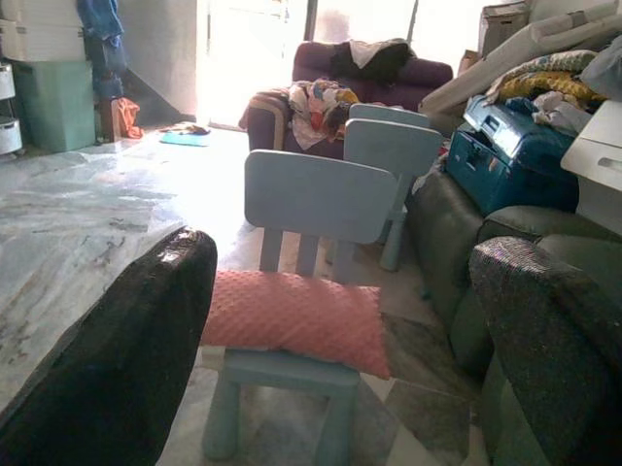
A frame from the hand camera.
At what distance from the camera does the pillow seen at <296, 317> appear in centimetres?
80.1cm
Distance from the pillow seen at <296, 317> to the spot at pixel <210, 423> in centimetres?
32.9cm
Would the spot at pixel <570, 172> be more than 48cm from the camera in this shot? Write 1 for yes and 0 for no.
1
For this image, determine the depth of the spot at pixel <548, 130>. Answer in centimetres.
113.8cm
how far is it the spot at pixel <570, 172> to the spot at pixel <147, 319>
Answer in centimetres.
123.8cm
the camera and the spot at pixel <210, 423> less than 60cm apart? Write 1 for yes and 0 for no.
0
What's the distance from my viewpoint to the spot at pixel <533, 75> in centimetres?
131.6cm
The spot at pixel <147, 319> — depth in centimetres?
6.4cm
